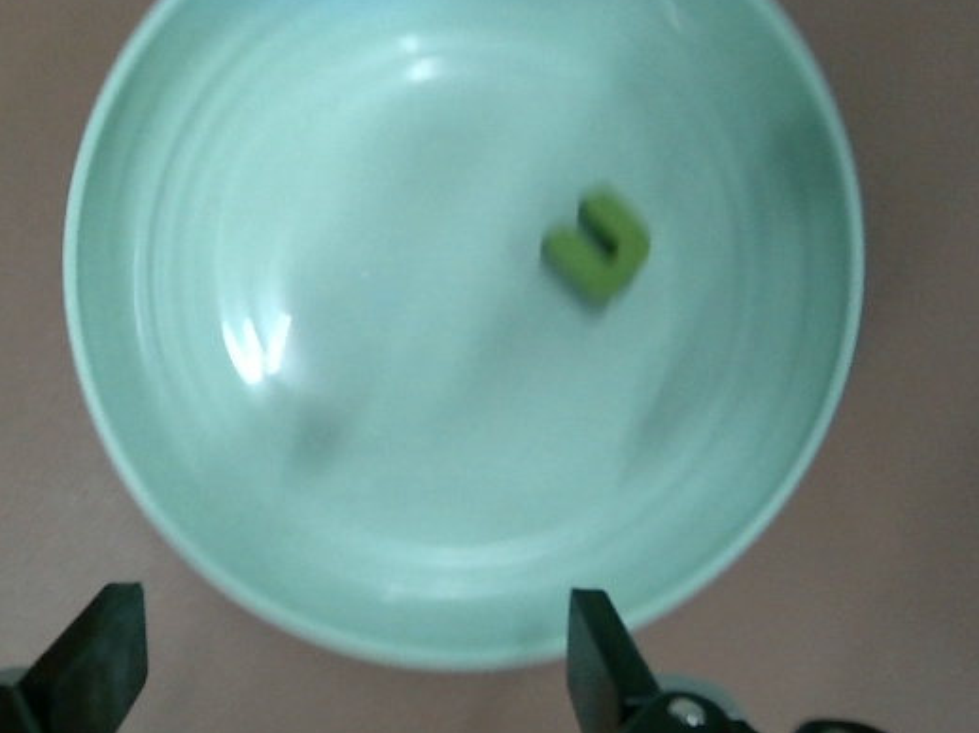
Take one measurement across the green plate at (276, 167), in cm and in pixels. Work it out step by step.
Real size ≈ 19.7 cm
Edge pixels: (63, 276), (862, 276)
Size in the image = 862 − 63 = 799 px
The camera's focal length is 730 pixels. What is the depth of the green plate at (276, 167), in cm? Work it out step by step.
Distance from the camera = focal length × real size ÷ size in the image = 730 × 19.7 ÷ 799 = 18.0 cm
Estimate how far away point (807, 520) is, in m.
0.215
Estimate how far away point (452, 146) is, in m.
0.196
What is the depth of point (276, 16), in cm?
18.3
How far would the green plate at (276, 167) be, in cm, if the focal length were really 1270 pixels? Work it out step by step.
Distance from the camera = focal length × real size ÷ size in the image = 1270 × 19.7 ÷ 799 = 31.3 cm
